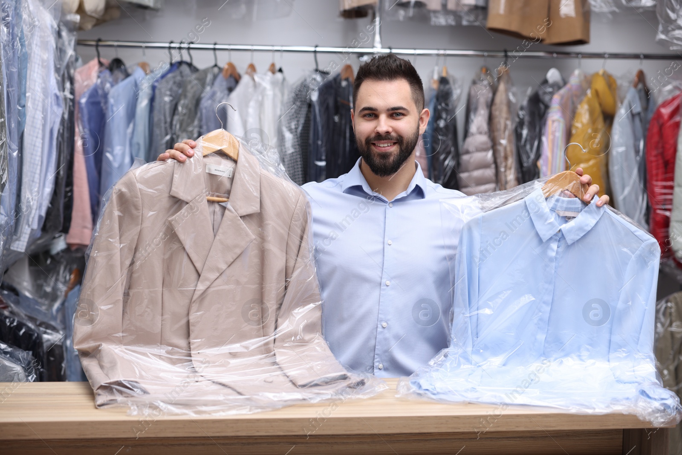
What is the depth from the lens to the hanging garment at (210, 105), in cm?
268.4
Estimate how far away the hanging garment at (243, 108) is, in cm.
273.2
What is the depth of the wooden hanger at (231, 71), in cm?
285.2
